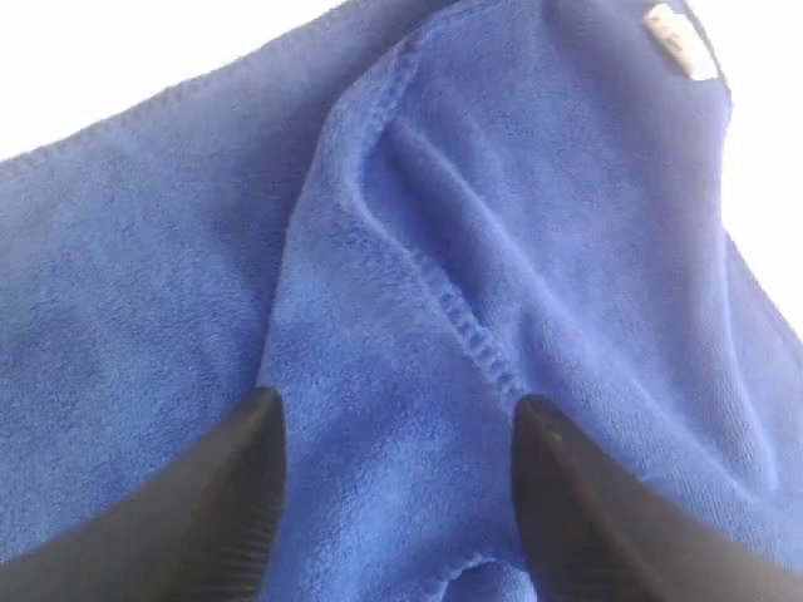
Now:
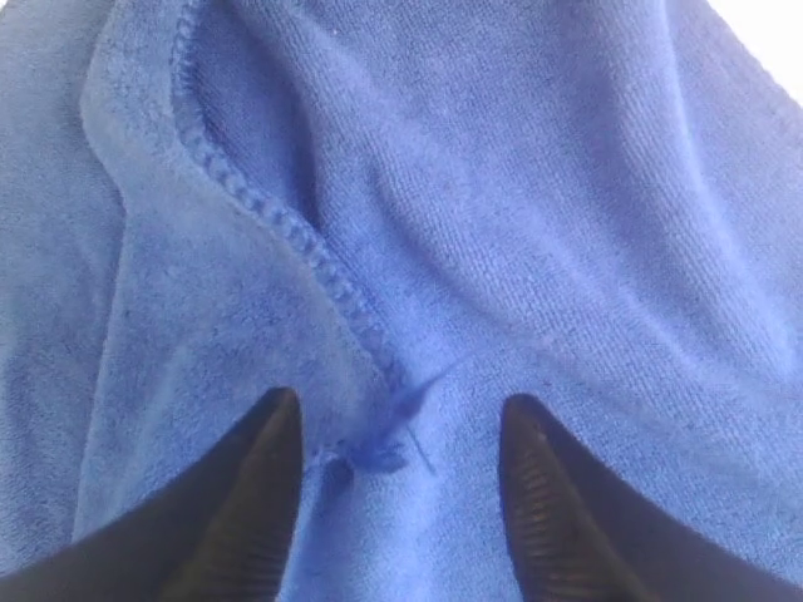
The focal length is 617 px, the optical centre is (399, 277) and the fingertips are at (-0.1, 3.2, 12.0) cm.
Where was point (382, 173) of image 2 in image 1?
[537, 321]
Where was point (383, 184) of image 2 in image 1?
[536, 329]
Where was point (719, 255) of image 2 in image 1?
[742, 407]
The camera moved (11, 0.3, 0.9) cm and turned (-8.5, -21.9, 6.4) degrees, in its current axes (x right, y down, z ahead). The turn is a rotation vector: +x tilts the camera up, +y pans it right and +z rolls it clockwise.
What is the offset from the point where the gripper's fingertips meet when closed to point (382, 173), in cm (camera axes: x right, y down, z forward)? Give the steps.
Same point in image 1: (537, 321)
Lens distortion: small
With the camera's turn undone = (537, 321) rotated by (8.5, 21.9, -6.4) degrees = (823, 194)
Parallax in x = 823 - 382 = 441 px
Pixels from centre = 823 - 399 = 424 px
Depth = (focal length * move right - pixels from centre * move ahead) / parallax = (617 * 11 - 424 * 0.9) / 441 = (6787 - 381.6) / 441 = 6405.4 / 441 = 14.5 cm
Right of the camera = (x - centre x) * depth / focal length = (382 - 399) * 14.5 / 617 = -0.4 cm
Down from the camera = (y - centre y) * depth / focal length = (173 - 277) * 14.5 / 617 = -2.4 cm
Offset = (right, down, depth) - fingertips = (-0.4, -2.4, 14.5) - (-0.1, 3.2, 12.0) = (-0.3, -5.6, 2.5) cm
Would the fingertips close on that exact spot? no
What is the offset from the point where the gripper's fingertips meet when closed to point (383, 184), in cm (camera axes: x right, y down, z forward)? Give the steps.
Same point in image 1: (536, 329)
Lens distortion: small
With the camera's turn undone = (536, 329) rotated by (8.5, 21.9, -6.4) degrees = (822, 204)
Parallax in x = 822 - 383 = 439 px
Pixels from centre = 822 - 399 = 423 px
Depth = (focal length * move right - pixels from centre * move ahead) / parallax = (617 * 11 - 423 * 0.9) / 439 = (6787 - 380.7) / 439 = 6406.3 / 439 = 14.6 cm
Right of the camera = (x - centre x) * depth / focal length = (383 - 399) * 14.6 / 617 = -0.4 cm
Down from the camera = (y - centre y) * depth / focal length = (184 - 277) * 14.6 / 617 = -2.2 cm
Offset = (right, down, depth) - fingertips = (-0.4, -2.2, 14.6) - (-0.1, 3.2, 12.0) = (-0.3, -5.4, 2.6) cm
Would the fingertips close on that exact spot? no
